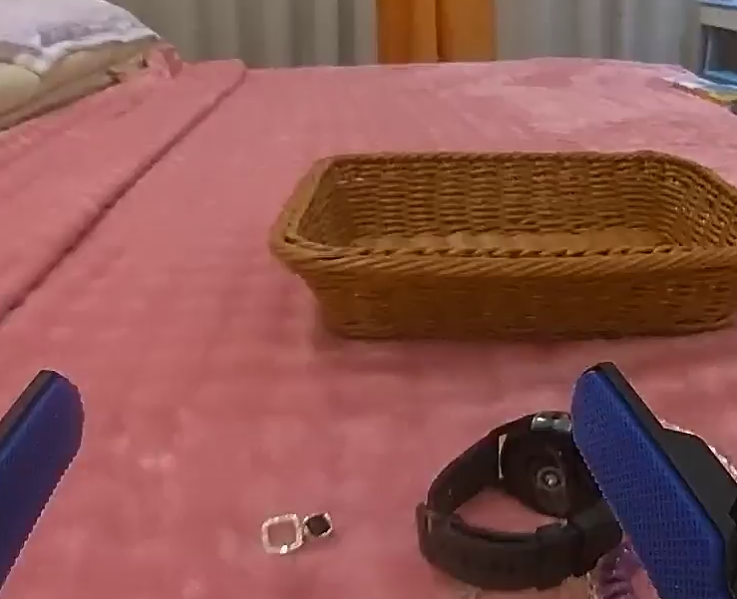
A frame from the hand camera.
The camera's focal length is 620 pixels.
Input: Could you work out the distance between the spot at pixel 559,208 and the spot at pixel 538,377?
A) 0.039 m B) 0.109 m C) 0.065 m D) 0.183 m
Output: D) 0.183 m
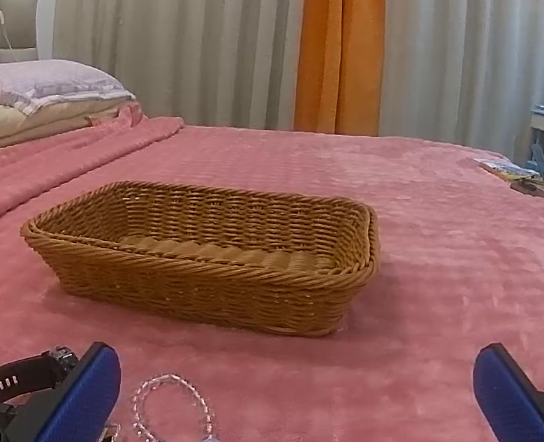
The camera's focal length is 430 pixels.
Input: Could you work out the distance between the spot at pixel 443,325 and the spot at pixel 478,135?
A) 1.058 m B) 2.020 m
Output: B) 2.020 m
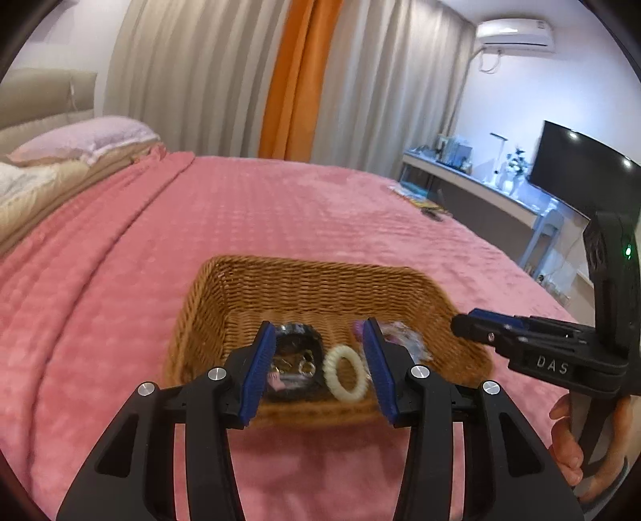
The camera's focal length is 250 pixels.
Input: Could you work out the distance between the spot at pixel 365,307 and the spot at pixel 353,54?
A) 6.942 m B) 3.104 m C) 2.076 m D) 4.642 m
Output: C) 2.076 m
